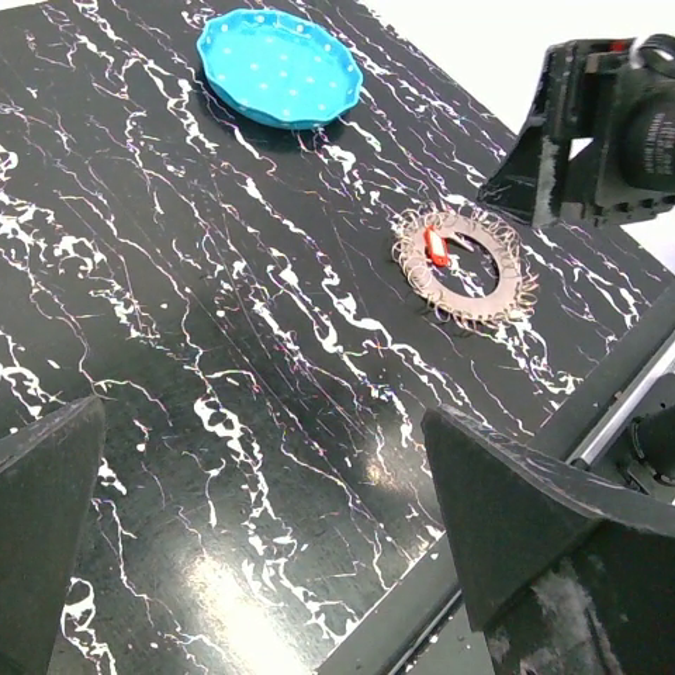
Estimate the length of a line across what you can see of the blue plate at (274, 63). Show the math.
Actual size ≈ 19.5 cm
Opposite edges: (198, 43), (359, 96)
Apparent size = √((359 - 198)² + (96 - 43)²) = 169 px
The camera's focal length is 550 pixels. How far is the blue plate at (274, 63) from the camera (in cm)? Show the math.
Depth = focal length · actual size / apparent size = 550 · 19.5 / 169 = 63.5 cm
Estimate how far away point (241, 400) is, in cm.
44.5
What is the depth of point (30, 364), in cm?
41.8
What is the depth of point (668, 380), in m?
0.555
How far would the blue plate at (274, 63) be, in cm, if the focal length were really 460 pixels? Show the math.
Depth = focal length · actual size / apparent size = 460 · 19.5 / 169 = 53.1 cm
